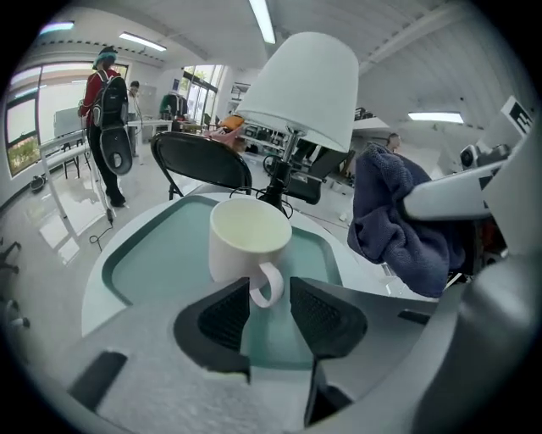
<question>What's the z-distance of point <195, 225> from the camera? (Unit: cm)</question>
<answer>Roughly 21.5cm</answer>
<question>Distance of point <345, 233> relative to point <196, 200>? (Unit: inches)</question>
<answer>Roughly 78.1in</answer>
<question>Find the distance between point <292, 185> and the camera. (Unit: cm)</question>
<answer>Roughly 126.0cm</answer>
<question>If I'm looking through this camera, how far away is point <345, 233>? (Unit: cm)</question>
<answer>Roughly 174.5cm</answer>
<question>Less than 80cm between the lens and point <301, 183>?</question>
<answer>Nope</answer>
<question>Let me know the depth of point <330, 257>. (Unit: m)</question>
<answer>Roughly 0.245m</answer>
